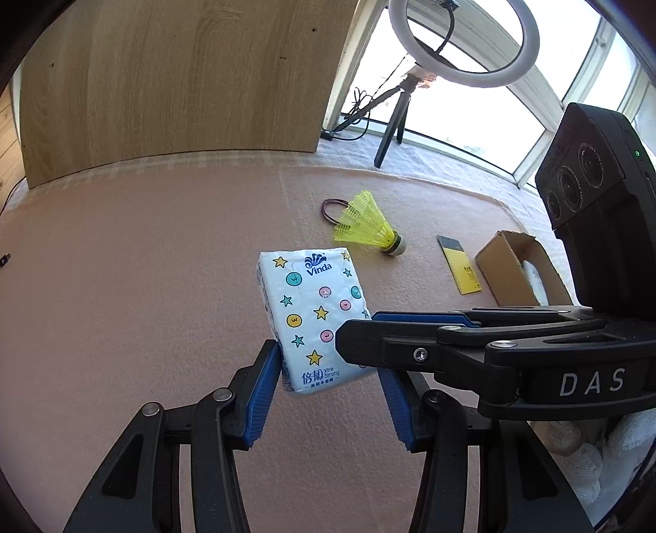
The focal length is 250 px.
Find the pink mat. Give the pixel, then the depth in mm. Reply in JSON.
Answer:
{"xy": [143, 267], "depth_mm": 190}

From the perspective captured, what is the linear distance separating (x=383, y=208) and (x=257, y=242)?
7.40 inches

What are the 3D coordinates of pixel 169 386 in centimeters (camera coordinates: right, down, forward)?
(-11.8, 7.9, 14.8)

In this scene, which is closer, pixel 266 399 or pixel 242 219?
pixel 266 399

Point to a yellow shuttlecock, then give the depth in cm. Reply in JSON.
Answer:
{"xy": [366, 223], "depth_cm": 24.2}

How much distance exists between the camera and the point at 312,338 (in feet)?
0.368

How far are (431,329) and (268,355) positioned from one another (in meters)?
0.066

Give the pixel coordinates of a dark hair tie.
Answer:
[330, 207]

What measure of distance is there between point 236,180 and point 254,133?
0.099 meters

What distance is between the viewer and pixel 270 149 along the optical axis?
0.350m

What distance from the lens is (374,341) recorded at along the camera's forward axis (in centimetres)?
9.4

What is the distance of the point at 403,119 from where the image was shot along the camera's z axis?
44.9 cm

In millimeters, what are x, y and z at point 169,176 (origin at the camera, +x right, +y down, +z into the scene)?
(-210, -136, 263)

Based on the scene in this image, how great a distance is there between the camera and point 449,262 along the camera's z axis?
32.0 cm

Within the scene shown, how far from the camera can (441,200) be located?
0.419 m

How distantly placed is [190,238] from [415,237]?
0.275m

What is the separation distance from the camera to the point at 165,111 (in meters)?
0.238

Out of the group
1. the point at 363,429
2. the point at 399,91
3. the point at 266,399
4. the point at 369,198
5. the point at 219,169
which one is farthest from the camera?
the point at 399,91

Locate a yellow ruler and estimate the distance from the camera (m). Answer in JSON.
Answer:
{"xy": [461, 267], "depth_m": 0.322}

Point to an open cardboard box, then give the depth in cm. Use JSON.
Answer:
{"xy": [509, 270], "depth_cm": 28.5}

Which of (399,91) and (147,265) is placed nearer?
(147,265)

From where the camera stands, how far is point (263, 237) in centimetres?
25.0
